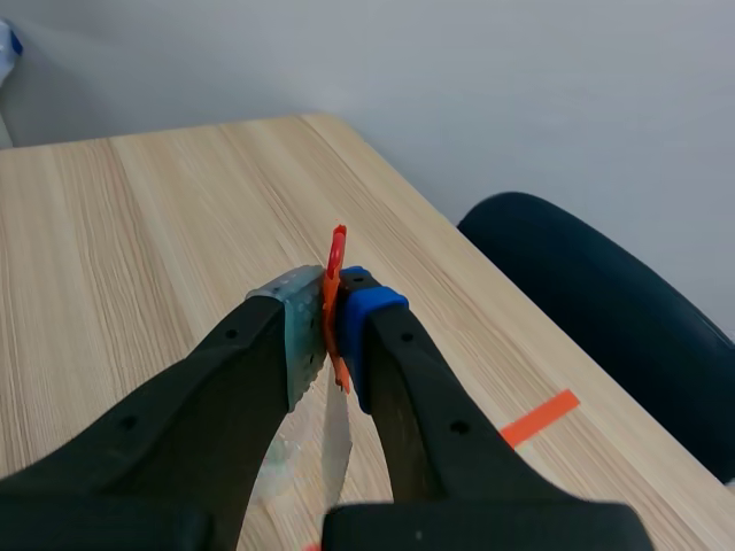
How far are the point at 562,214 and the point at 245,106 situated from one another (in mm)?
603

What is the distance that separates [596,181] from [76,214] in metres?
0.905

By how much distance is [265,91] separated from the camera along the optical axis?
82.7 centimetres

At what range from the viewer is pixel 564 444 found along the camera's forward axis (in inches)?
17.23

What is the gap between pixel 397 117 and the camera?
849 millimetres

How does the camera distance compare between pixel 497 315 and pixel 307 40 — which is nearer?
pixel 497 315

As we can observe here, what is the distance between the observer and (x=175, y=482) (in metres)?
0.065

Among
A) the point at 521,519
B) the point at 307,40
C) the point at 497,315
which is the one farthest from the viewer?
the point at 307,40

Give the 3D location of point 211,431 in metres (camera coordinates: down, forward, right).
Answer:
(0.026, 0.075, -0.027)

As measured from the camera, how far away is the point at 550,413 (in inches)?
18.12

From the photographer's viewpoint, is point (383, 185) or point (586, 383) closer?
point (586, 383)

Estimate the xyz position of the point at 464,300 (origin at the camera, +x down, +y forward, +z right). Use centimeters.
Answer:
(3.4, 55.9, 11.2)

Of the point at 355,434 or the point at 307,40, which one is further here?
the point at 307,40

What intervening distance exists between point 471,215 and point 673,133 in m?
0.484

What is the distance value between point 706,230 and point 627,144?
309 millimetres

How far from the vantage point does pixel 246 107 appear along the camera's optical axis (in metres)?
0.850

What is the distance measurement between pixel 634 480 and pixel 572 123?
0.640 metres

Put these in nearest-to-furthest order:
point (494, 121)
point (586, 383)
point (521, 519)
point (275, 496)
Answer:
point (521, 519) → point (275, 496) → point (586, 383) → point (494, 121)

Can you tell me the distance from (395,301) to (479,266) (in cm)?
52.2

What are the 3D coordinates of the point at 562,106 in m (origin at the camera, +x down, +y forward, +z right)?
(-0.304, 0.814, 0.342)

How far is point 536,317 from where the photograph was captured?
55.7 cm

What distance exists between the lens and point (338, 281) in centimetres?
12.2

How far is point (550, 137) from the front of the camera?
2.802ft
